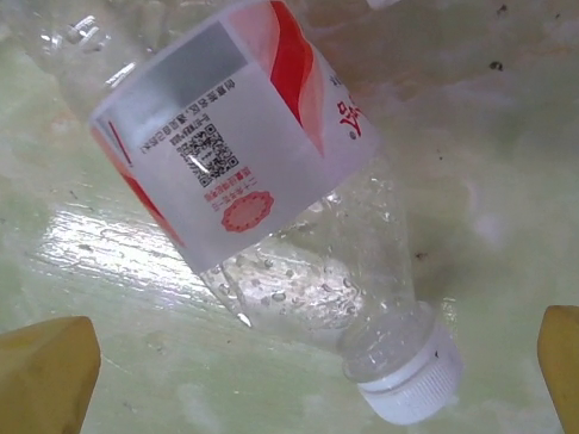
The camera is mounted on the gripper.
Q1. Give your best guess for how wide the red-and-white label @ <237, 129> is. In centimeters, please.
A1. approximately 5.8 centimeters

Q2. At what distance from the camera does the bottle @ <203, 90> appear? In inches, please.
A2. approximately 4.1 inches

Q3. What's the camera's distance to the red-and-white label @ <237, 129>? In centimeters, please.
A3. approximately 10.4 centimeters

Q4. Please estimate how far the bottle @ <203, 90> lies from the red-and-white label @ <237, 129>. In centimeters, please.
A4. approximately 1.2 centimeters

